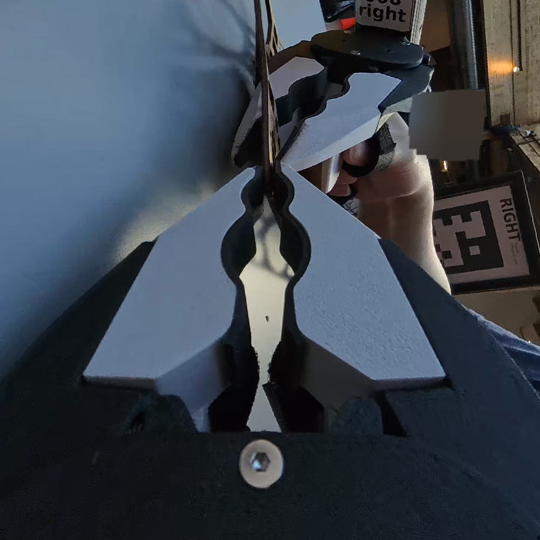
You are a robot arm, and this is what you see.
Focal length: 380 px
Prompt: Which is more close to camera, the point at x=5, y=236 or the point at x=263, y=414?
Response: The point at x=5, y=236.

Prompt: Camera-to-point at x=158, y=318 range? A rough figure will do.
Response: 0.08 m.

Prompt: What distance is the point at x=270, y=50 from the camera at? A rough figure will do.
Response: 0.24 m.

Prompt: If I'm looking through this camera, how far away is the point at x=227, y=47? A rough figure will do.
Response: 0.19 m.

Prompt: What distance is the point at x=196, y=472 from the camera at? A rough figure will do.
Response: 0.06 m.

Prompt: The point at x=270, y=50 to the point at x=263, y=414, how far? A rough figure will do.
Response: 0.22 m.

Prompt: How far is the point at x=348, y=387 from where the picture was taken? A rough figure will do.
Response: 0.07 m.

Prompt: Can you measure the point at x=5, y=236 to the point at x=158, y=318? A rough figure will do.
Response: 0.04 m.

